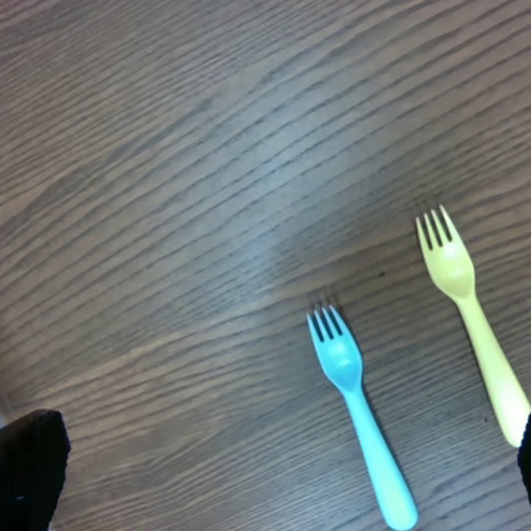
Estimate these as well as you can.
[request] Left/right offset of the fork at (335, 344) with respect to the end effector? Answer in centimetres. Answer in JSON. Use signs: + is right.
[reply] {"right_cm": 2.9}
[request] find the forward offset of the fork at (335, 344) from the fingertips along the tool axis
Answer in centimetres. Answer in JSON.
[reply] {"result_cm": 17.6}
